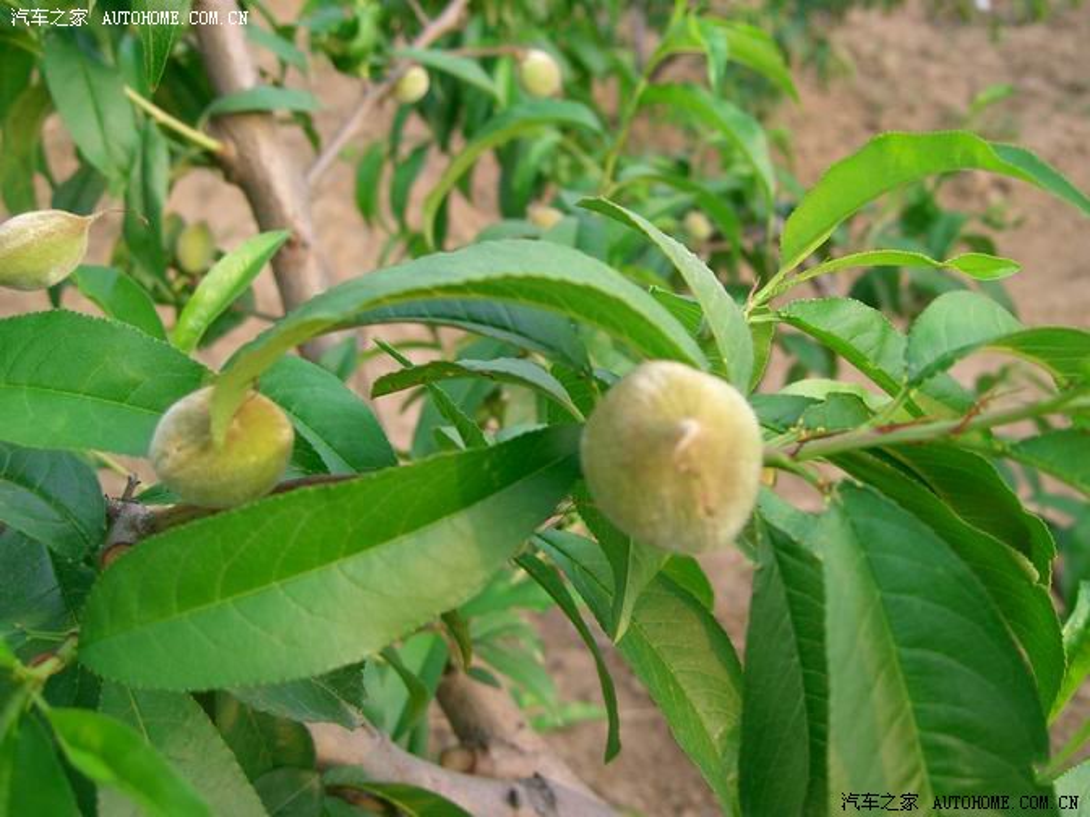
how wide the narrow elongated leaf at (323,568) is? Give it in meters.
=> Probably around 0.03 meters.
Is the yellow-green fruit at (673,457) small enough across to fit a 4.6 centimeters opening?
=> Yes
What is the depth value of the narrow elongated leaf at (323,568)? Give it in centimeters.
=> It's 31 centimeters away.
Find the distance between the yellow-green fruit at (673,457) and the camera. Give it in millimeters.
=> The yellow-green fruit at (673,457) sits about 284 millimeters away.
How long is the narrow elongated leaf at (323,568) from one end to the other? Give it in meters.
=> It measures roughly 0.10 meters.
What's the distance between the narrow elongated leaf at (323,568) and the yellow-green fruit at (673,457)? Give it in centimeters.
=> 7 centimeters
